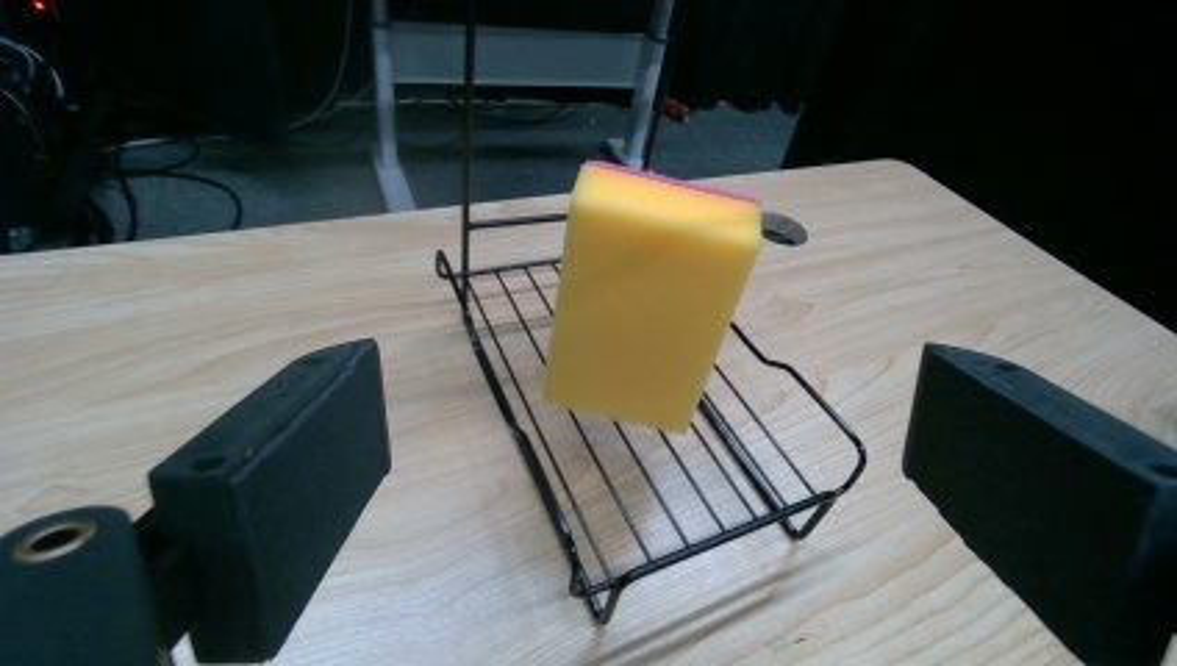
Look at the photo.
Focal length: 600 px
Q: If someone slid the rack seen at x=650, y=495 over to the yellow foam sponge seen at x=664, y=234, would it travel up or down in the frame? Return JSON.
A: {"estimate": "up"}
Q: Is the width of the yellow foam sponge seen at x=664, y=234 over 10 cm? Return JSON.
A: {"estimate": false}
